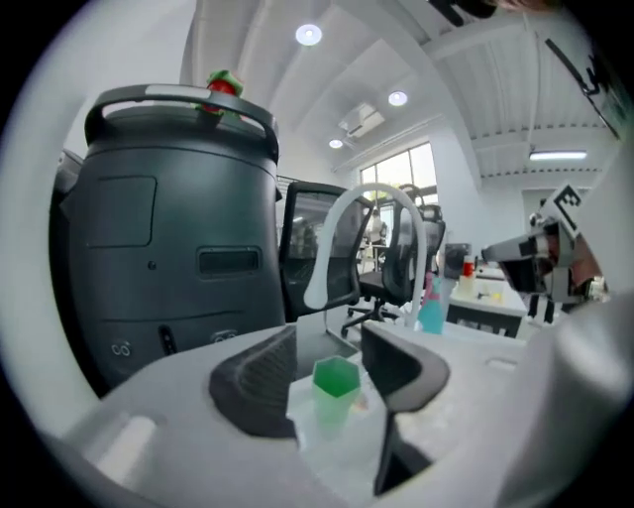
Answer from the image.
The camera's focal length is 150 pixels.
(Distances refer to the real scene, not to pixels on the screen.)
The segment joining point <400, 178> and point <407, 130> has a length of 1.66 meters.
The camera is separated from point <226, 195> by 0.26 meters.
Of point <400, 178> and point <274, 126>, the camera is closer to point <274, 126>.
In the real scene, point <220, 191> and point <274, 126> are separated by 0.20 meters, point to point.
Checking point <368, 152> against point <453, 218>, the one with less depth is point <453, 218>.
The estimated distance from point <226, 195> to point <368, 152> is 6.38 meters.
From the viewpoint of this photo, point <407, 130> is 3.59 meters away.
